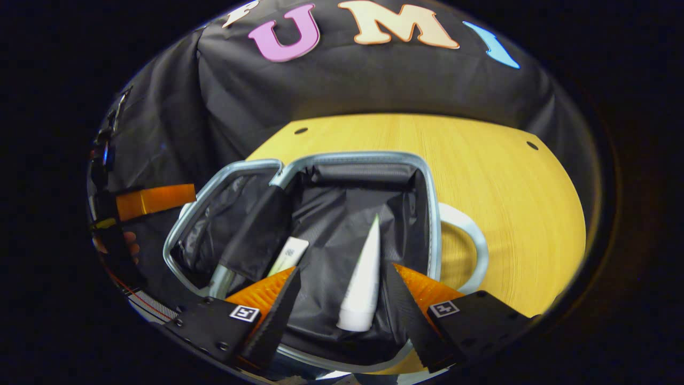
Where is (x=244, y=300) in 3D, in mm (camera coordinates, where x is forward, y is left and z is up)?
(76, 61, -74)

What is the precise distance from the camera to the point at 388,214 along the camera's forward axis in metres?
0.261

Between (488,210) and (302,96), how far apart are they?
692 mm

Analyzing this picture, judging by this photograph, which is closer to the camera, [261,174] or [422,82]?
[261,174]

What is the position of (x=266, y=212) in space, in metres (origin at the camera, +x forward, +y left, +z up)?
(0.217, 0.102, -0.023)

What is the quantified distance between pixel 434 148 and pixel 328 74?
447 mm

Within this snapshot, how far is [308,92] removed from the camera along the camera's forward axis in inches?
20.36

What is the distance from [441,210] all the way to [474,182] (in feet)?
0.540

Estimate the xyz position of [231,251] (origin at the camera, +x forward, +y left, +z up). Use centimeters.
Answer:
(16.8, 13.5, -7.5)

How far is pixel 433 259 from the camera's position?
0.128 metres

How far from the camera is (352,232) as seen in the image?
250 millimetres

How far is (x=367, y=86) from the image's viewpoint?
0.470m

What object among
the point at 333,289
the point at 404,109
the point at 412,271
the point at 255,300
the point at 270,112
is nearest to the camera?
the point at 255,300

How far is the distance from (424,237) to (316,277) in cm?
15.0

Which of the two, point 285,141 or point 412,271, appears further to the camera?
point 285,141

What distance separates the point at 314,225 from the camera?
10.38 inches

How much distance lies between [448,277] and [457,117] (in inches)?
24.38

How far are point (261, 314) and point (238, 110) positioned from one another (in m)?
0.858

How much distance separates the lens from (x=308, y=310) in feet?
0.571

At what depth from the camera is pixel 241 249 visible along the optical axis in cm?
17.7

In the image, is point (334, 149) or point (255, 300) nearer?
point (255, 300)

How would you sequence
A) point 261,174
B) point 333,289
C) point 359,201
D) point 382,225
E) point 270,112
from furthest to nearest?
point 270,112 → point 261,174 → point 359,201 → point 382,225 → point 333,289

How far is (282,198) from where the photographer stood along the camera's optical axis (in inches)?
9.69
